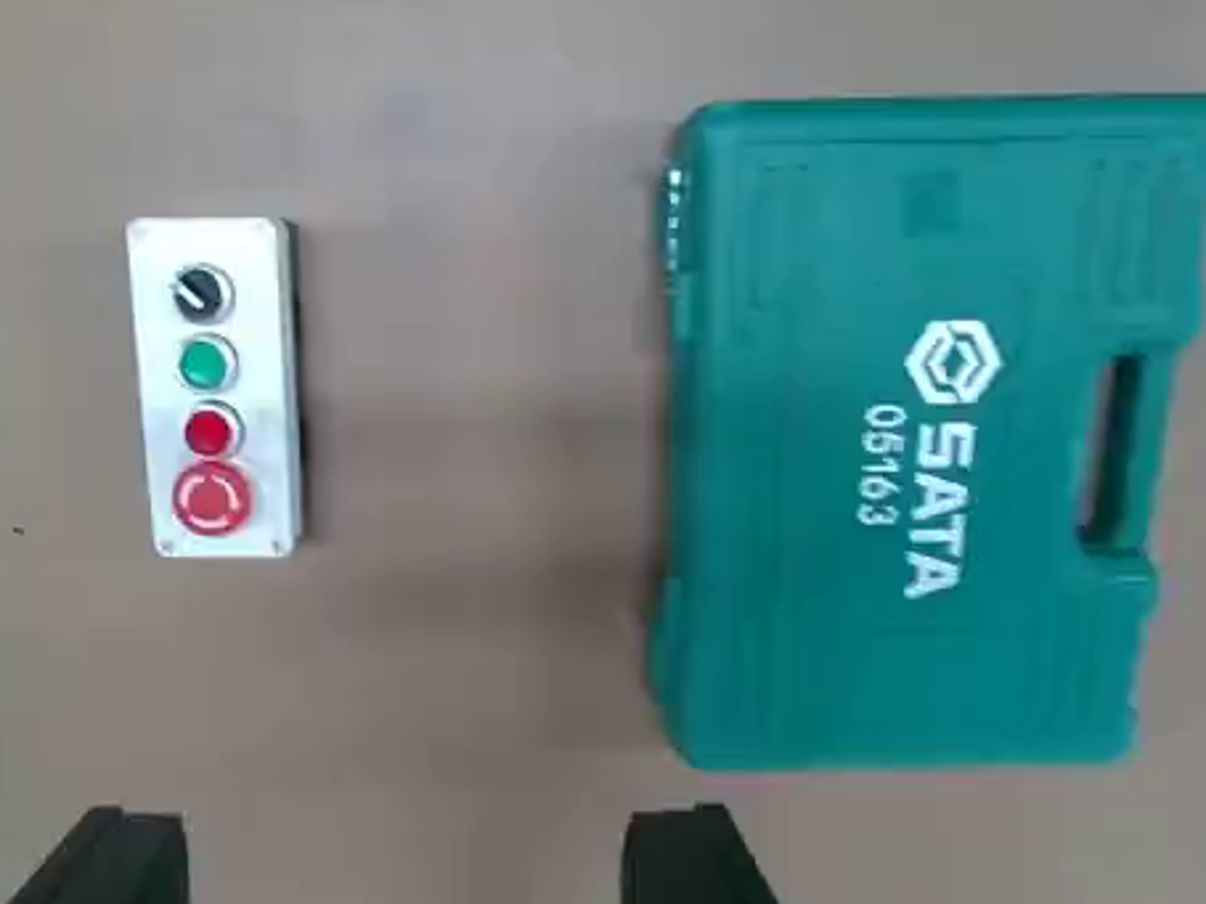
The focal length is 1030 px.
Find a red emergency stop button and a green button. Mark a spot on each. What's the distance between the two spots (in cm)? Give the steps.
Red emergency stop button: at (213, 491), depth: about 50.7 cm
Green button: at (208, 359), depth: about 49.5 cm
Offset in the image plane: about 6.4 cm
Depth offset = 50.7 - 49.5 = 1.2 cm
Total distance = sqrt(offset in the image plane^2 + depth offset^2) = sqrt(6.4^2 + 1.2^2) = 6.5 cm
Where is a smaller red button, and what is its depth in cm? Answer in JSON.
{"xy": [213, 425], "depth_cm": 50.3}
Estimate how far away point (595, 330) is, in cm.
56.6
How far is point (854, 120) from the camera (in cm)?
46.7
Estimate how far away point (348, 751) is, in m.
0.64
